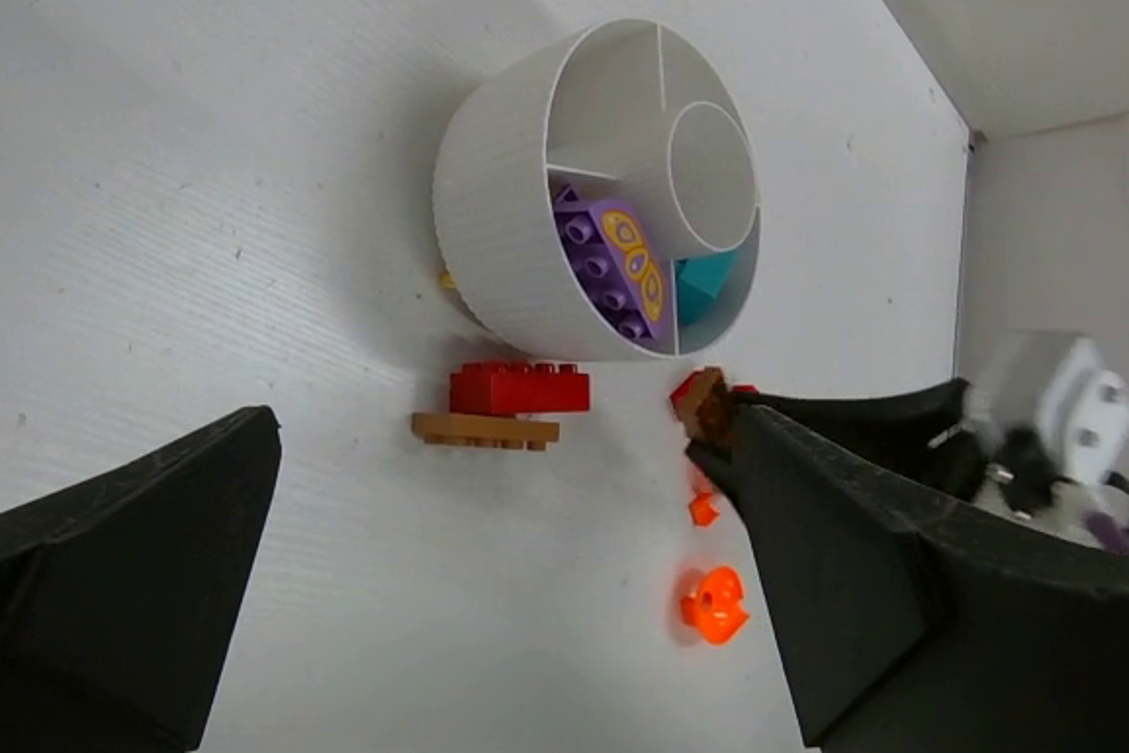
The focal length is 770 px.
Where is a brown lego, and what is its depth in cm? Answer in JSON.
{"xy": [435, 427], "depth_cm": 33.3}
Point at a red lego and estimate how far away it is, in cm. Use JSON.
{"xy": [492, 388], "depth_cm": 33.9}
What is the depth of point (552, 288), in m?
0.296
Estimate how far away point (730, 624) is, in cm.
47.1
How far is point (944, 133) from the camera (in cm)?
81.9
